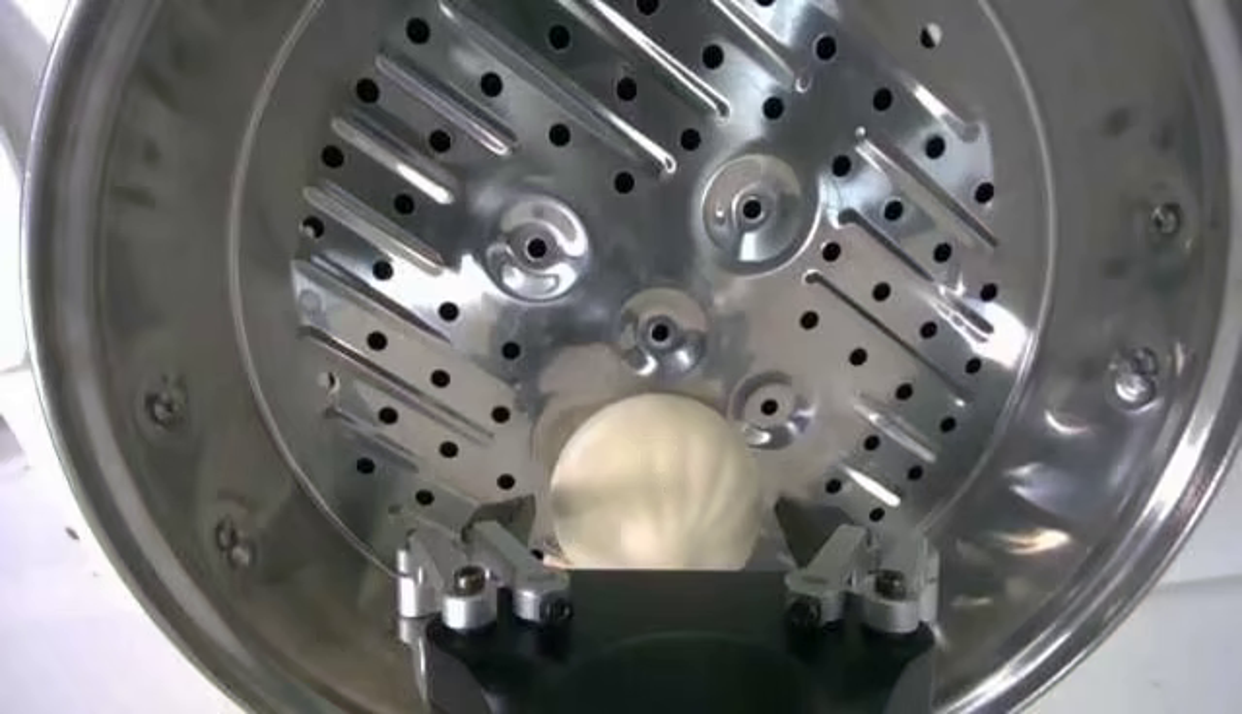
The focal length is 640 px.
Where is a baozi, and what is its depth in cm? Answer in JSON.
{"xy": [656, 476], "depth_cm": 23.1}
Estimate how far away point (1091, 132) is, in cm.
18.7
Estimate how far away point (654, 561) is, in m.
0.23
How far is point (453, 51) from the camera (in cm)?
18.7
